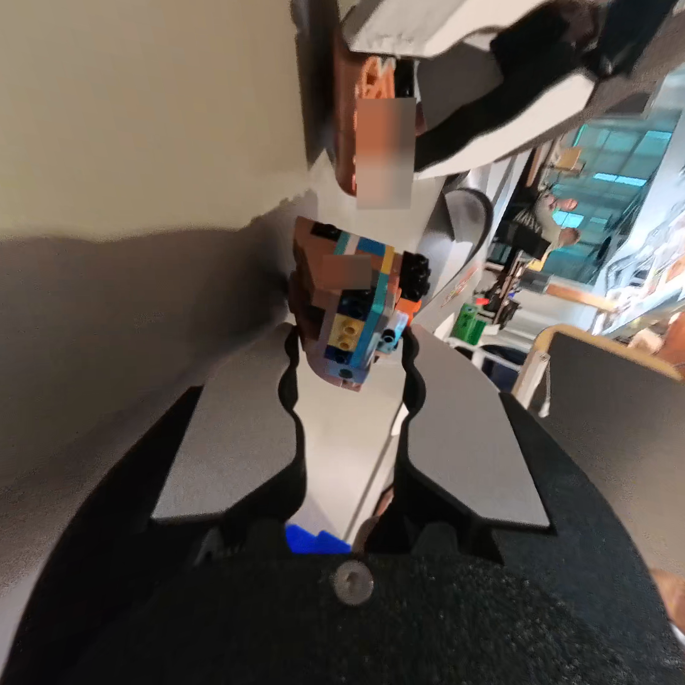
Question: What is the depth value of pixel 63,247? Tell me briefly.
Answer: 2.8 inches.

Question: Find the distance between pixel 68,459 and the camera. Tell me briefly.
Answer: I'd say 3.5 inches.

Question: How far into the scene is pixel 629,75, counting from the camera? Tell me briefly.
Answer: Roughly 5.0 inches.

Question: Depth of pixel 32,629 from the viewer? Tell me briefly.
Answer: Estimated at 1.9 inches.

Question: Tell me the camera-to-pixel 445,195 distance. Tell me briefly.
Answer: I'd estimate 10.9 inches.

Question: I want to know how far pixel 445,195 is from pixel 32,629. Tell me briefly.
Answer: I'd say 12.1 inches.

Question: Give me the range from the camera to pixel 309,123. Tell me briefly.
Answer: 4.6 inches, roughly.

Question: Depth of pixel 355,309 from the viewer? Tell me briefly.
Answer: 4.0 inches or so.

